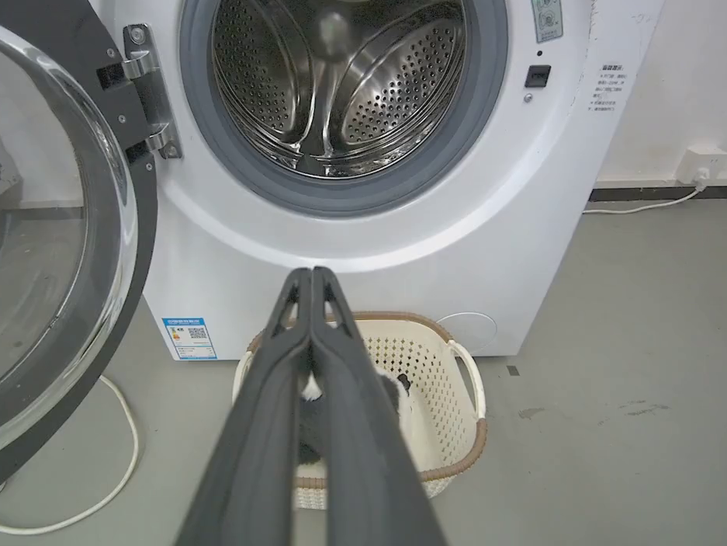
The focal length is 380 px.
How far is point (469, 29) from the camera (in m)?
0.370
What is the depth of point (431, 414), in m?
0.570
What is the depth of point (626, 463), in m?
0.527
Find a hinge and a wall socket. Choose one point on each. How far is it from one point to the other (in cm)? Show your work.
Hinge: pixel (143, 71), depth ≈ 37.9 cm
Wall socket: pixel (705, 156), depth ≈ 92.9 cm
Gap across the image ≈ 118.2 cm
Depth gap = 92.9 − 37.9 = 55.0 cm
Straight-line distance = √(gap across the image² + depth gap²) = √(118.2² + 55.0²) = 130.4 cm
